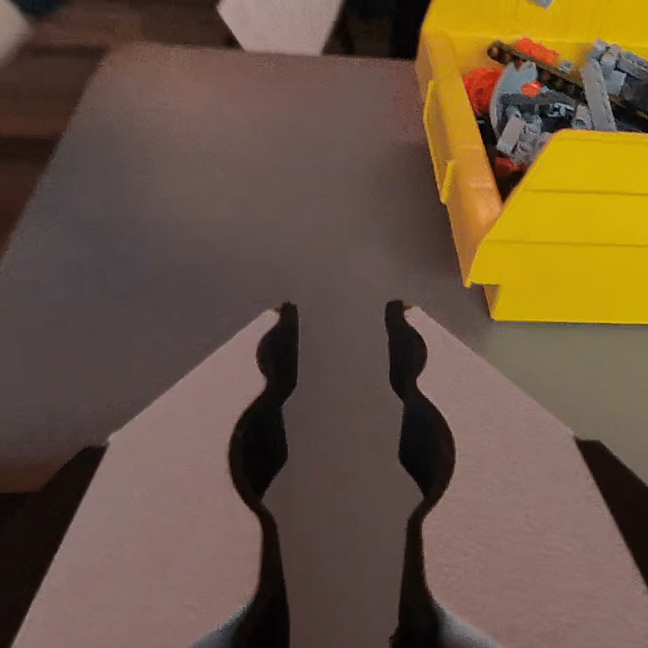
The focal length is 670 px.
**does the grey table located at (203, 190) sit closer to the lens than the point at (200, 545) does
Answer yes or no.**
no

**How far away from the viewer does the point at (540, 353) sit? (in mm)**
The point at (540, 353) appears at a camera distance of 291 millimetres.

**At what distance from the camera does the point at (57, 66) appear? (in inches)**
The camera sees the point at (57, 66) at a depth of 77.9 inches.

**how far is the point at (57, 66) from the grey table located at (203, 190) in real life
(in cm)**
From the grey table located at (203, 190) to the point at (57, 66) it is 186.2 centimetres.

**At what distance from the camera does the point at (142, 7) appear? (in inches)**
From the viewpoint of this photo, the point at (142, 7) is 89.3 inches away.

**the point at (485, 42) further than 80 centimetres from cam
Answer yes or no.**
no

